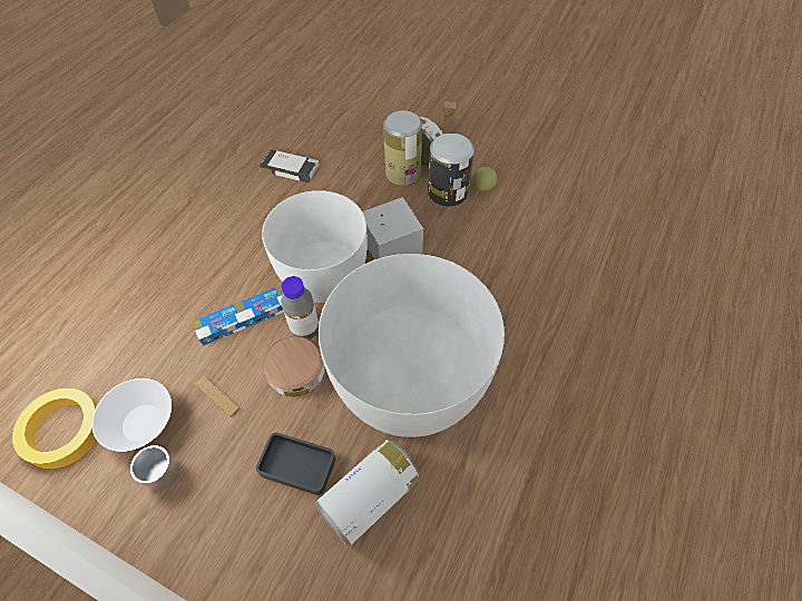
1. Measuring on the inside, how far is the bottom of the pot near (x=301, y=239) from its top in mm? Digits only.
106
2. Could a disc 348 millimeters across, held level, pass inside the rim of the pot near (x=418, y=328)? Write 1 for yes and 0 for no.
0
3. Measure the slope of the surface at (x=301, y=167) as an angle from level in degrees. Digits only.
0
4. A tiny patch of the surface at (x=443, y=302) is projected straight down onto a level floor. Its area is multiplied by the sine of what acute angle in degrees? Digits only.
12
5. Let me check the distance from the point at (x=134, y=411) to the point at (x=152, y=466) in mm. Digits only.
91
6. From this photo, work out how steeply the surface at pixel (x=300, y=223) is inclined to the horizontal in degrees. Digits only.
82
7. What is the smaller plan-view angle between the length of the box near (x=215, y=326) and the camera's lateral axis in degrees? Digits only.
27
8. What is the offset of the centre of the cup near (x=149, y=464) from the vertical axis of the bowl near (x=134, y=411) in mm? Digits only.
81
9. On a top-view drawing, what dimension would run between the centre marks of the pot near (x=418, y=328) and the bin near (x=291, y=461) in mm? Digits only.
210
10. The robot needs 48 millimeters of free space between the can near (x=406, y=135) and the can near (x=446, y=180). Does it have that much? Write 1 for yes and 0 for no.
0
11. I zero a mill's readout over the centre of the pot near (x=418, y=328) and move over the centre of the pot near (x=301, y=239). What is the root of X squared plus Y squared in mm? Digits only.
227
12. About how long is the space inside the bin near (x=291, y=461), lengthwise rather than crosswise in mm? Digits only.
86
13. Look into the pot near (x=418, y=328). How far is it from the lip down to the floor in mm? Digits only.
117
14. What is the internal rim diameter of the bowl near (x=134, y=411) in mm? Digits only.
100
